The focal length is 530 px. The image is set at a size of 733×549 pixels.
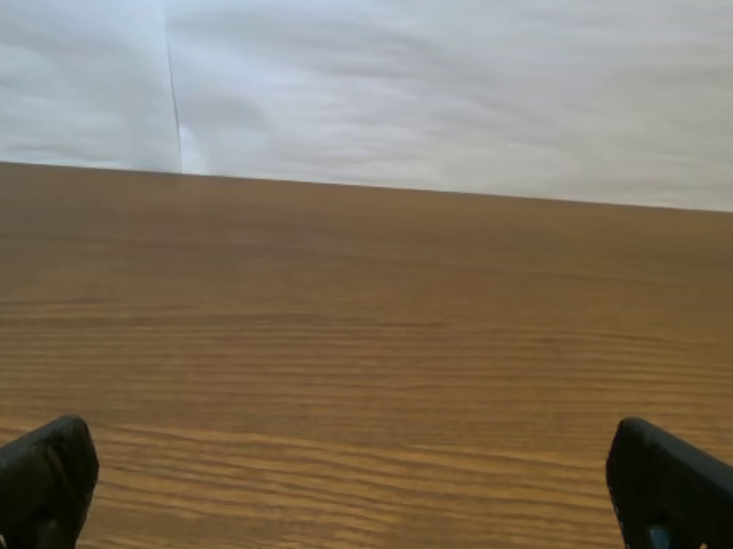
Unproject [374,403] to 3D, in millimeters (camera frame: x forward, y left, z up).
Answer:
(338, -5, -83)

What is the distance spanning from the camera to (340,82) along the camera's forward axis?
564 mm

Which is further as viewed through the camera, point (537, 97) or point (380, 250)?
point (537, 97)

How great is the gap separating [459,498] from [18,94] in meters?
0.63

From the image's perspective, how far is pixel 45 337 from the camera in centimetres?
36.7

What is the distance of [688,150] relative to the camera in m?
0.59

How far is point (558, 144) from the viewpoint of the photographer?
0.59 m

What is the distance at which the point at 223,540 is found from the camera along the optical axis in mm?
251

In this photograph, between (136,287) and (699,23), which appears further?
(699,23)

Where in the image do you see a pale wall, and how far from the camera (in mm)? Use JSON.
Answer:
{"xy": [484, 86], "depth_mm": 559}

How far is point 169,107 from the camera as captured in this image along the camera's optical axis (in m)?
0.58

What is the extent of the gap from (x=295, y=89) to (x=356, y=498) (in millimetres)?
437

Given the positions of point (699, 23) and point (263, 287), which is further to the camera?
point (699, 23)

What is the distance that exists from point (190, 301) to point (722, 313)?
0.44 m

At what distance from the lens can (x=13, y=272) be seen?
1.417 feet

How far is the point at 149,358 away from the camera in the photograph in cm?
35.7

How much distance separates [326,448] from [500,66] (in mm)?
430

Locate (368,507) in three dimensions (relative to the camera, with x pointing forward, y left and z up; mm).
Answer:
(273, -1, -122)
